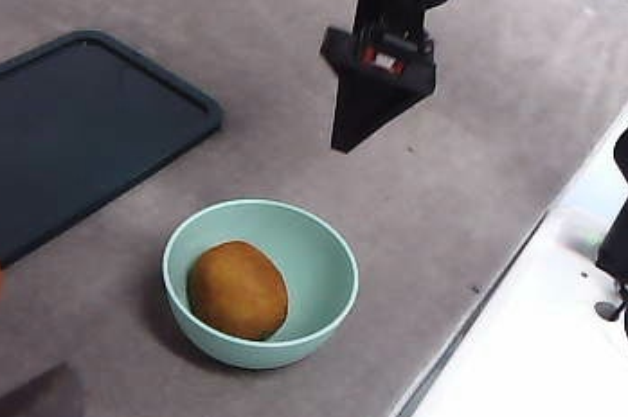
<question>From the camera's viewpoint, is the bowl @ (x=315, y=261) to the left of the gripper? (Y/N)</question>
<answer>Y</answer>
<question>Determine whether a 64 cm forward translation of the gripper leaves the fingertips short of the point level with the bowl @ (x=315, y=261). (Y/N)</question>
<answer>N</answer>
